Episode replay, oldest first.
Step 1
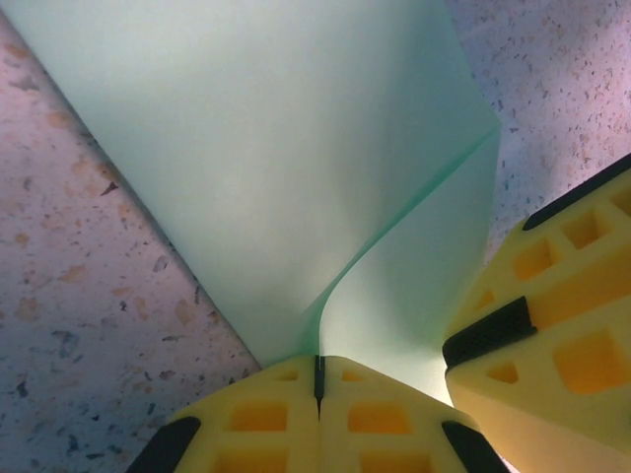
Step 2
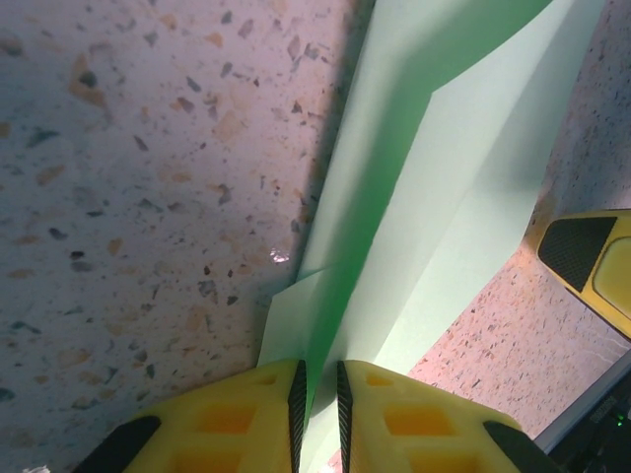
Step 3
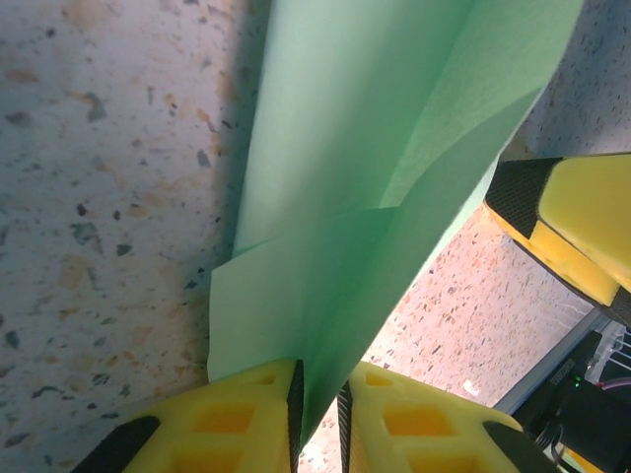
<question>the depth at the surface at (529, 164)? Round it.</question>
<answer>The depth is 13 centimeters.</answer>
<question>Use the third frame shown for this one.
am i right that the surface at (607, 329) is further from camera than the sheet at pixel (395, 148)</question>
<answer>Yep.</answer>
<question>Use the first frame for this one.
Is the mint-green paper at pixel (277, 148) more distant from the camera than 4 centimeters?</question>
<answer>Yep.</answer>
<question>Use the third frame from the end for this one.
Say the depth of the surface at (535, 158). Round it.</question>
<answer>The surface at (535, 158) sits about 13 centimeters away.</answer>
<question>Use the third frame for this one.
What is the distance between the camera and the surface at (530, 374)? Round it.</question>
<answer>Its depth is about 30 centimeters.</answer>
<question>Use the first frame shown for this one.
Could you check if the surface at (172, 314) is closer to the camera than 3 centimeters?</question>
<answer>Nope.</answer>
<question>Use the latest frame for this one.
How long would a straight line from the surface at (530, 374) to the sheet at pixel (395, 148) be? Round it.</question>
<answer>My estimate is 29 centimeters.</answer>
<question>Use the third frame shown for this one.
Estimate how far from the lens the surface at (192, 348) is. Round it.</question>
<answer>Roughly 8 centimeters from the viewpoint.</answer>
